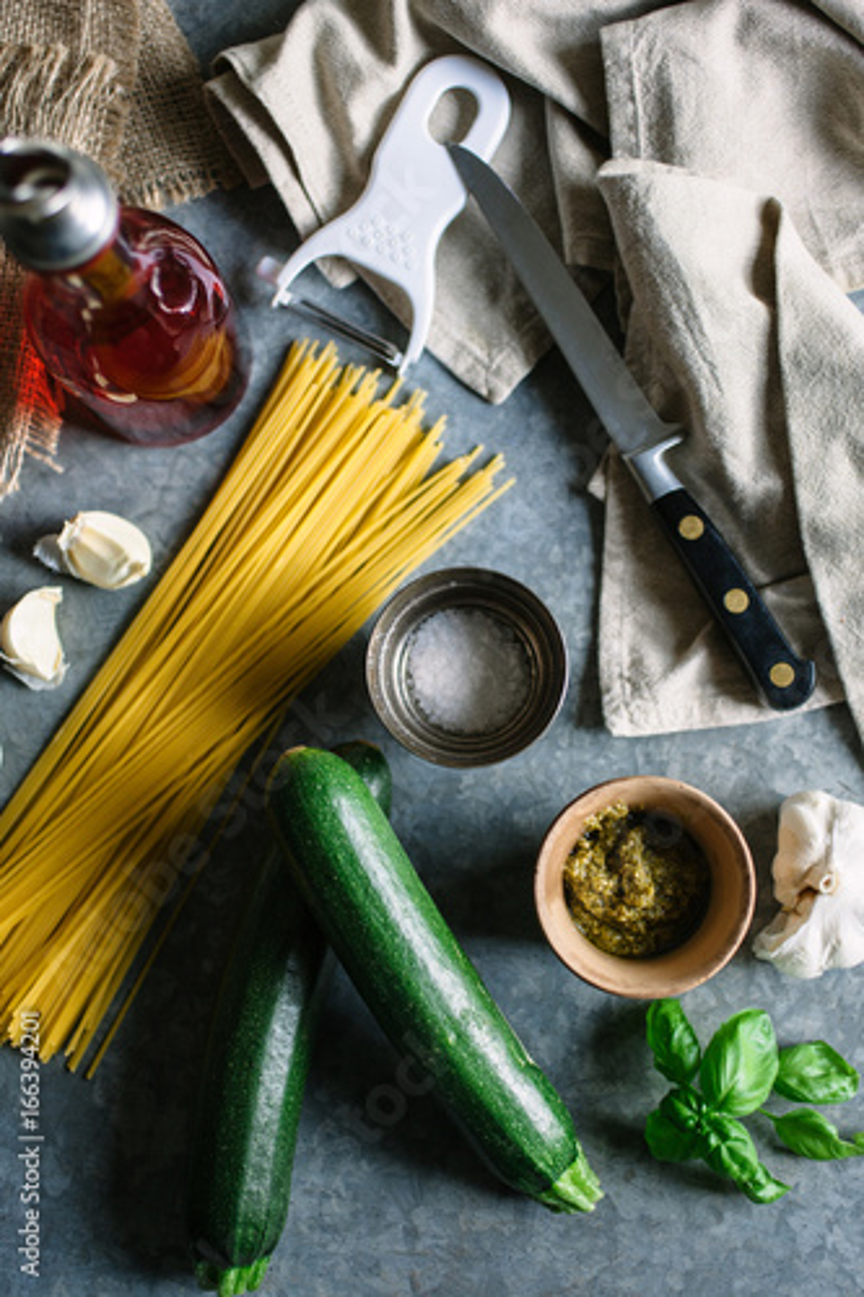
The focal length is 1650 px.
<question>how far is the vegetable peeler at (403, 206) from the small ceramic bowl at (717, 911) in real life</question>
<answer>approx 10.6 inches</answer>
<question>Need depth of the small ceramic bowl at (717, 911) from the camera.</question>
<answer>I'd estimate 21.7 inches.</answer>
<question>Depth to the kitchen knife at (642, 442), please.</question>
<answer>About 22.8 inches.</answer>
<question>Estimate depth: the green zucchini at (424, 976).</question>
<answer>About 20.8 inches.</answer>
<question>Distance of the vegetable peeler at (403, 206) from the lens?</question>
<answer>Close to 23.1 inches.</answer>
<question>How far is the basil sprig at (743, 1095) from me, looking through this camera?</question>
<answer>It's about 21.5 inches away.</answer>
